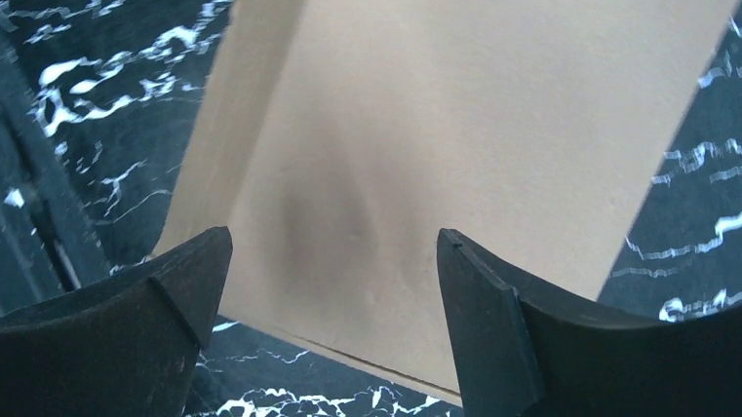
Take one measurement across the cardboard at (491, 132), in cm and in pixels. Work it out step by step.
True span ≈ 24.4 cm
Edge pixels: (230, 30), (644, 192)
Apparent span = sqrt((644 - 230)^2 + (192 - 30)^2) = 445 px
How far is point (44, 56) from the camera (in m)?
0.260
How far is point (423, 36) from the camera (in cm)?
19.5
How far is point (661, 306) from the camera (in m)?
0.271
